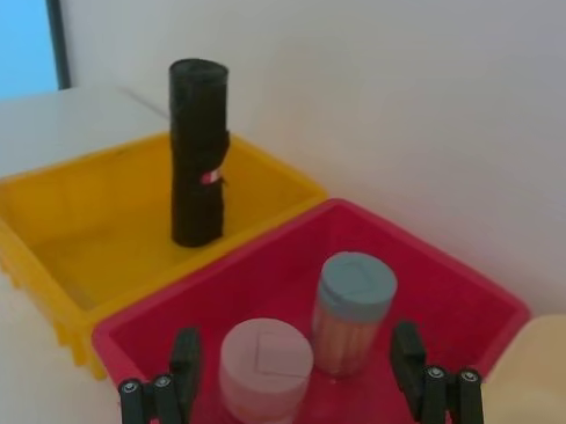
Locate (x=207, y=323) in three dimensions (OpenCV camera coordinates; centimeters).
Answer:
(-5.6, 8.3, 33.3)

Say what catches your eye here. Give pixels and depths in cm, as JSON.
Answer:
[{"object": "garbage bag", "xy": [197, 153], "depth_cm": 36.5}, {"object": "yellow bin", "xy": [64, 235], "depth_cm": 42.2}]

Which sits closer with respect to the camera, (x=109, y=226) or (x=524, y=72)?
(x=524, y=72)

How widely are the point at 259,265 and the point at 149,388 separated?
0.22 m

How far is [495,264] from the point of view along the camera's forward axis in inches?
15.60

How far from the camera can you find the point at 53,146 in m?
0.56

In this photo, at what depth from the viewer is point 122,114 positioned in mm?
636

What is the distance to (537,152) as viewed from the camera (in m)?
0.35

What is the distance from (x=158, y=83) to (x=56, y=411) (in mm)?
461

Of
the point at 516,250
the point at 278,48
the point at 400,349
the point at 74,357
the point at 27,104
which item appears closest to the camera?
the point at 400,349

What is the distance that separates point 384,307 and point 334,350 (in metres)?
0.05

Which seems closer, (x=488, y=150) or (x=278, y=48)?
(x=488, y=150)

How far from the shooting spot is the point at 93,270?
39.5 cm

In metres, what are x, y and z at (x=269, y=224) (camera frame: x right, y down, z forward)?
(-0.011, 0.010, 0.375)

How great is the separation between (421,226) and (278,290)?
151mm

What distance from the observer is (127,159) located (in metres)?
0.44

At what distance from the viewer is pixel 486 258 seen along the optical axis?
400mm

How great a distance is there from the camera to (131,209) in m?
0.46
